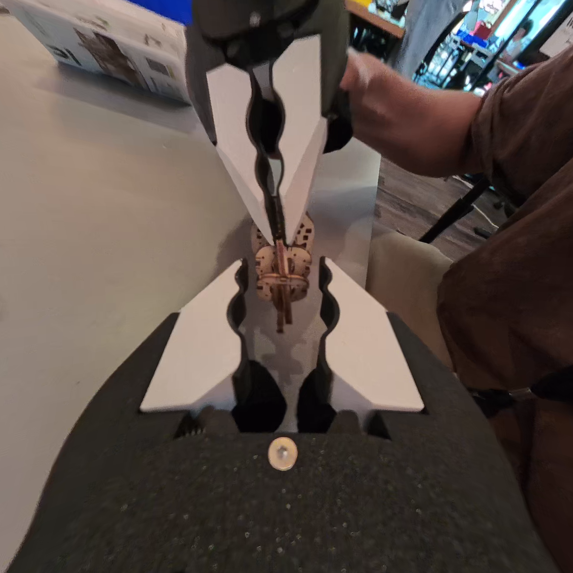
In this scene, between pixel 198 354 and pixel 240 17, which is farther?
pixel 240 17

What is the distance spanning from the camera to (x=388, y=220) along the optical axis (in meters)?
1.588

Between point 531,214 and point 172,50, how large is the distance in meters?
0.415

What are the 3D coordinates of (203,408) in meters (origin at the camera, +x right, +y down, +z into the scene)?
(-0.022, 0.032, 0.063)

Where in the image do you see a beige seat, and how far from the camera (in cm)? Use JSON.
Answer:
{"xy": [403, 279], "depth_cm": 33.0}

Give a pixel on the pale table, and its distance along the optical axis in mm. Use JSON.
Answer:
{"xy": [93, 248], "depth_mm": 183}

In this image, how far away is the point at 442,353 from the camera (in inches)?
11.26

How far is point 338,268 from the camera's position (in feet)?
0.410

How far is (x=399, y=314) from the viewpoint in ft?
0.984

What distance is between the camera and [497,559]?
38mm

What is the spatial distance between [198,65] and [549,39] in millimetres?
652

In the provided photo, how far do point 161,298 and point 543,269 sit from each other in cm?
32.5

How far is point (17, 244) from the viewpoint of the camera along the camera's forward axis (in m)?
0.168

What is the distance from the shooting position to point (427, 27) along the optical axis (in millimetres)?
1199

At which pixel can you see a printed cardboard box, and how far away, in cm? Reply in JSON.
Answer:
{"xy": [108, 52], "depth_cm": 27.2}

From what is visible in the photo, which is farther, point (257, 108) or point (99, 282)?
point (99, 282)

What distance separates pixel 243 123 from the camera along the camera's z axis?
13.0 centimetres

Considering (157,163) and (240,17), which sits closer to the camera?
(240,17)

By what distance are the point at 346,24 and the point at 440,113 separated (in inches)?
7.75

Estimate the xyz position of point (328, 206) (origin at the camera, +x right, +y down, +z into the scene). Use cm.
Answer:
(5.3, -10.2, 30.8)
